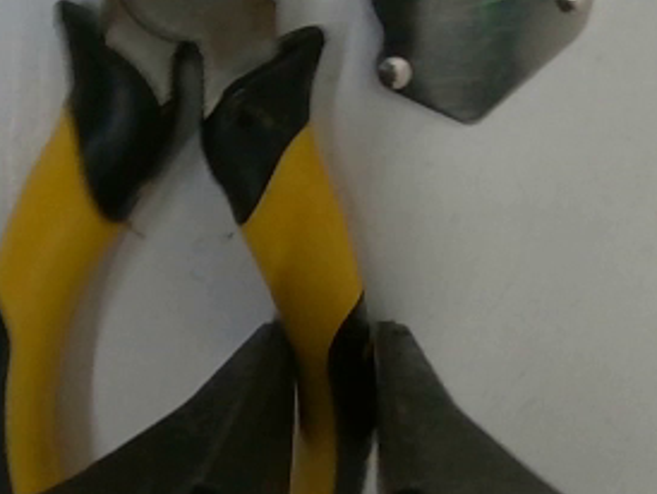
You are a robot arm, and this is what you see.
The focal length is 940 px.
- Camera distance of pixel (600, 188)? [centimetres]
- 14.0 centimetres
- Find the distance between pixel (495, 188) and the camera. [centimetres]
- 13.9 centimetres
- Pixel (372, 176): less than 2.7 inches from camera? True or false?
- False
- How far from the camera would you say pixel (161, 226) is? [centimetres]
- 14.0 centimetres
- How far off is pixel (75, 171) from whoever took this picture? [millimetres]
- 122 millimetres
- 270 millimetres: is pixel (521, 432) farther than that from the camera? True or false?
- False
